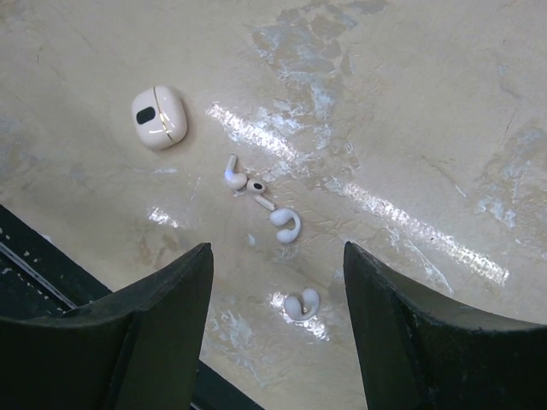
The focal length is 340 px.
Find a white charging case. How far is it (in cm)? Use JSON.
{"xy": [158, 111], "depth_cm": 28.3}
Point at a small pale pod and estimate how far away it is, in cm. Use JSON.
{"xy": [234, 179], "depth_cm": 27.5}
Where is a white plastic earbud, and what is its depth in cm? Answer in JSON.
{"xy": [279, 217], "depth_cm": 26.6}
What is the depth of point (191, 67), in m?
0.31
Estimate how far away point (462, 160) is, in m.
0.26
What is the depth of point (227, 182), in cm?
27.6
